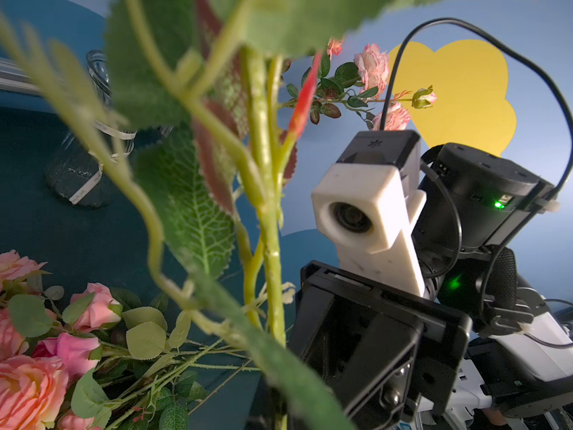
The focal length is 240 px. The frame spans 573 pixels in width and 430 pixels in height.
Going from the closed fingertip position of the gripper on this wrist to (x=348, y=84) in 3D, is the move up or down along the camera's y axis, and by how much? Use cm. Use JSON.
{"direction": "up", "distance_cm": 26.0}

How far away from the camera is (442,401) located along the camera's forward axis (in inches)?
4.69

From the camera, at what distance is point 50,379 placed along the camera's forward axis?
0.605ft

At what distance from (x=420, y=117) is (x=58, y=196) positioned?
69.9 cm

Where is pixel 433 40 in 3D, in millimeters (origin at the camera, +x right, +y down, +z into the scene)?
(297, -328, 521)

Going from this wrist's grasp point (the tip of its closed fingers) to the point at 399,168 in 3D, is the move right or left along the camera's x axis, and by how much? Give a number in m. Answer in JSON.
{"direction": "right", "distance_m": 0.055}

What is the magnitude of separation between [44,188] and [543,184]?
1.919 ft

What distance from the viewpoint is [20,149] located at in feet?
1.223

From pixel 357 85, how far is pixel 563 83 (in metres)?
0.381

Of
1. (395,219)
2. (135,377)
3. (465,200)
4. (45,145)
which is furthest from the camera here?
(45,145)

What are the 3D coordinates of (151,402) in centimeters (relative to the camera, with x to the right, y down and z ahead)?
(-15.3, 19.8, 25.4)

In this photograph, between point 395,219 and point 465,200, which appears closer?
point 395,219

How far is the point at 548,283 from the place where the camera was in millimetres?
643

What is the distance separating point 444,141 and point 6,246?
0.769 meters

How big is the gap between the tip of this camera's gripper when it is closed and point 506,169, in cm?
19.6

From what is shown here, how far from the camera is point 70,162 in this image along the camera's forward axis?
13.75 inches

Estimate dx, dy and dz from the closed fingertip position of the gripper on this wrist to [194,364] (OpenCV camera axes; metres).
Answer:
(-0.146, 0.168, 0.277)

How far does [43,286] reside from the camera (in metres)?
0.296

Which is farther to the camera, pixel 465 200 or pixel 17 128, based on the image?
pixel 17 128

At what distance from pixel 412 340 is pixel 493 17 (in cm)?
63.7

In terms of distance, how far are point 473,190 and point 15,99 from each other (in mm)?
644

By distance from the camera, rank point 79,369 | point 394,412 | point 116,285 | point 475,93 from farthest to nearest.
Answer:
1. point 475,93
2. point 116,285
3. point 79,369
4. point 394,412

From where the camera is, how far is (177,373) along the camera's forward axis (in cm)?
31.9

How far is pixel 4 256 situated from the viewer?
0.246m

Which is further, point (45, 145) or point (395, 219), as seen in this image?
point (45, 145)

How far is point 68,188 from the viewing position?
0.362 m

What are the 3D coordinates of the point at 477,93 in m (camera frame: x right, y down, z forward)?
(0.384, -0.227, 0.515)
